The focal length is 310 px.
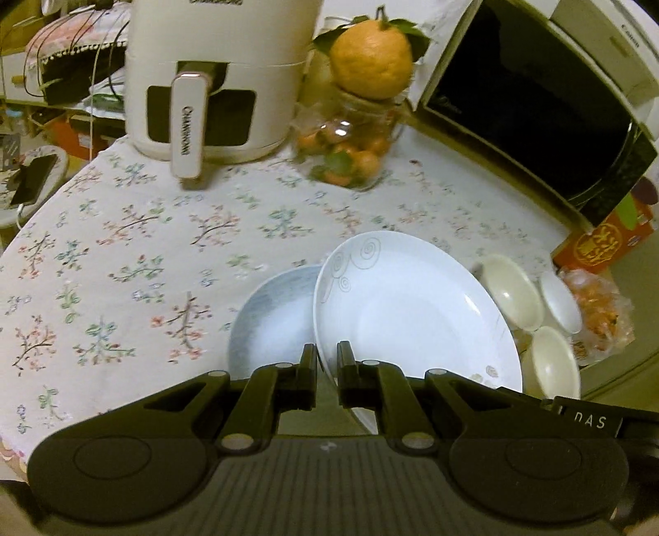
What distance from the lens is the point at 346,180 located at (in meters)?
0.388

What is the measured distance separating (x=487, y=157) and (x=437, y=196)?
0.500 feet

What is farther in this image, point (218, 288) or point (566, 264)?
point (566, 264)

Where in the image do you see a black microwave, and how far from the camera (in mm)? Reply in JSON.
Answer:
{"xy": [536, 111], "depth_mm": 351}

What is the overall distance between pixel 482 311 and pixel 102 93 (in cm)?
89.4

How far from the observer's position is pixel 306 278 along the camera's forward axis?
9.71 inches

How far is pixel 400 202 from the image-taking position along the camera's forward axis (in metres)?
0.436

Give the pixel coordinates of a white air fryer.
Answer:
[214, 78]

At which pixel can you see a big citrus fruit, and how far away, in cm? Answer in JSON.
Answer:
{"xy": [371, 58], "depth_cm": 26.2}

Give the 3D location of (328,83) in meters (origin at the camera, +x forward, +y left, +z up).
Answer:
(0.350, -0.004, 0.261)

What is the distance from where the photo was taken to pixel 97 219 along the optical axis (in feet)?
0.861

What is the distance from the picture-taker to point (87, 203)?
268 mm

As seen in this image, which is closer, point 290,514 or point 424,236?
point 290,514

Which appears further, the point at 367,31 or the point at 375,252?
the point at 367,31

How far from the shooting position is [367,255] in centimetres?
21.6

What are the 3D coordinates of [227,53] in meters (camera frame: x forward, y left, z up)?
(0.240, 0.101, 0.232)

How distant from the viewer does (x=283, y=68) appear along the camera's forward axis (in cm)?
28.6

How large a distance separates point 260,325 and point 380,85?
280 millimetres

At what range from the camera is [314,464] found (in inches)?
2.06

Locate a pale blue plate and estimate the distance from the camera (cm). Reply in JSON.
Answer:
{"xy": [272, 322], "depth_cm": 23.0}

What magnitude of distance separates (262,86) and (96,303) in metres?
0.282
